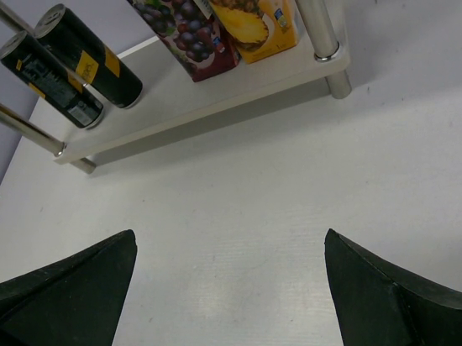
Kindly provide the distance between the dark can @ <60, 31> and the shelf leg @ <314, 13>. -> About 301 millimeters.
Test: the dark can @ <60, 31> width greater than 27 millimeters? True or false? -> True
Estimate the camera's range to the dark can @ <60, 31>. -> Around 395 millimeters.
